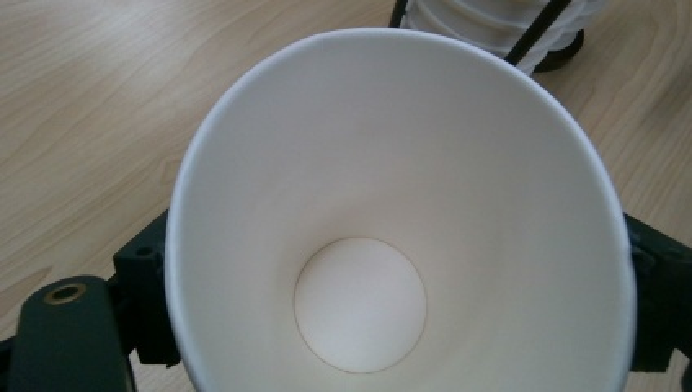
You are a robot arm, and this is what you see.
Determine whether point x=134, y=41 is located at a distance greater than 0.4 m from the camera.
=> No
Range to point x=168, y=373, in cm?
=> The depth is 15.6 cm.
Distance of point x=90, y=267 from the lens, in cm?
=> Point x=90, y=267 sits about 17.1 cm away.
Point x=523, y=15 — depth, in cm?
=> Around 15.3 cm.
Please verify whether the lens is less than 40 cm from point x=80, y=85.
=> Yes
